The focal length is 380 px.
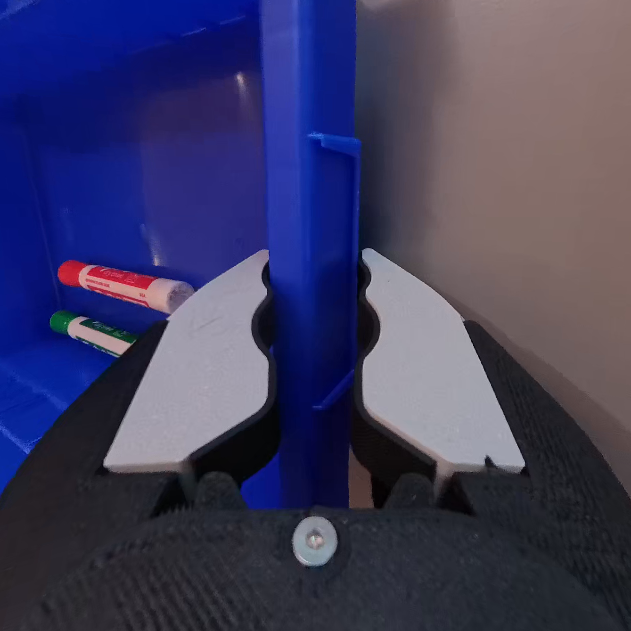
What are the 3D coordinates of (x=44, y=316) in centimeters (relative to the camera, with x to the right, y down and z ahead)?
(-21.4, -0.2, 30.1)

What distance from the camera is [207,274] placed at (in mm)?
195

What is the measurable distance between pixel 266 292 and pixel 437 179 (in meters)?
0.068

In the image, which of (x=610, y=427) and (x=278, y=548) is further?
(x=610, y=427)

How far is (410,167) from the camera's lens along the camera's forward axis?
12.5 cm

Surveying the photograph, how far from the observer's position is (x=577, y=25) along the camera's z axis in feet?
0.289

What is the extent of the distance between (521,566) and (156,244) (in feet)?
0.695

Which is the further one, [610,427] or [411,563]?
[610,427]

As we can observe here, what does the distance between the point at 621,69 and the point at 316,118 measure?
0.244ft

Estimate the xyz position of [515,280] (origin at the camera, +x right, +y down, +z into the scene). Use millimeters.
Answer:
(61, -12, 116)

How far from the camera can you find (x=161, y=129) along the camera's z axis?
184mm

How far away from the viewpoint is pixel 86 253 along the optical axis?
0.257m

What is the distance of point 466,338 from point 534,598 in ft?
0.168

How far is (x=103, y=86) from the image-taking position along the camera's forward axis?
19.9 cm

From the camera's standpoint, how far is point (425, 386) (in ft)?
0.259

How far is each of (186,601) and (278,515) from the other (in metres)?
0.014

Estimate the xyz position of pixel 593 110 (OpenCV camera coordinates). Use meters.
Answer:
(0.071, -0.053, 0.092)

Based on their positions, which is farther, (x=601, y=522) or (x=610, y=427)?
(x=610, y=427)

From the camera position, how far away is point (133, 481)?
0.208 ft

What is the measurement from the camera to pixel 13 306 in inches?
11.29

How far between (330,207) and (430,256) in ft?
0.147
